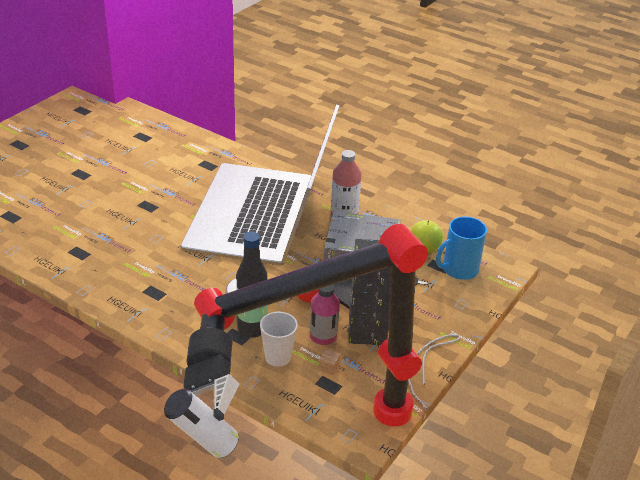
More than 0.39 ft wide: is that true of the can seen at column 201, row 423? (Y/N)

N

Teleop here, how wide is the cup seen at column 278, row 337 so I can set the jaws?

~0.2 ft

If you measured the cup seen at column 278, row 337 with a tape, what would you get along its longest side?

~0.3 ft

